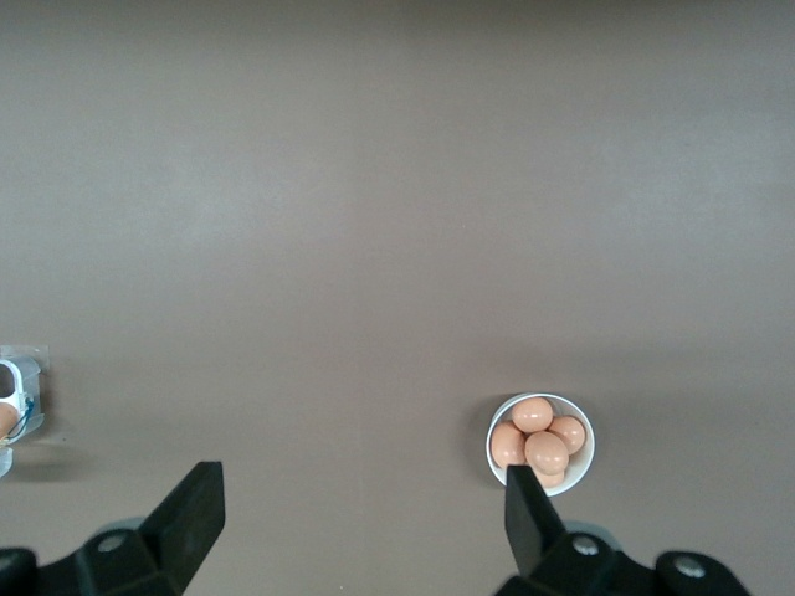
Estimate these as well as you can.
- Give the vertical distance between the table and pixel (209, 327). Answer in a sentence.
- Pixel (209, 327) is 0.0 cm above the table.
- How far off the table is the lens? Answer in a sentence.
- The camera is 55.1 cm above the table.
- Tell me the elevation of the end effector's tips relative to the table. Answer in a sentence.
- To bring its tips level with the table, the hand must descend 39.5 cm.
